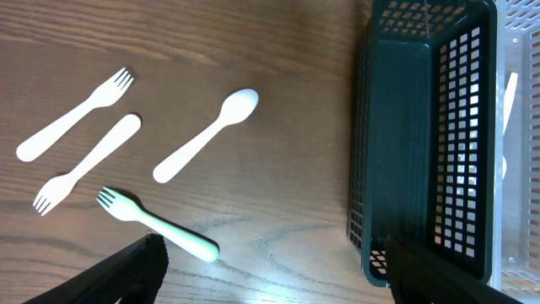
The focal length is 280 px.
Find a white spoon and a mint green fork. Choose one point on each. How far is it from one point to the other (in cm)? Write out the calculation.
White spoon: at (239, 105), depth ≈ 33.3 cm
Mint green fork: at (122, 208), depth ≈ 31.8 cm
Difference across the image ≈ 18.1 cm
Depth difference = 33.3 - 31.8 = 1.5 cm
Total distance = √(difference across the image² + depth difference²) = √(18.1² + 1.5²) = 18.2 cm
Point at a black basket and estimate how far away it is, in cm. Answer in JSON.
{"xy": [423, 153], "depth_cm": 34.9}
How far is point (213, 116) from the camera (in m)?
0.337
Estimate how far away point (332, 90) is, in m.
0.348
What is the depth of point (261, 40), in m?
0.345
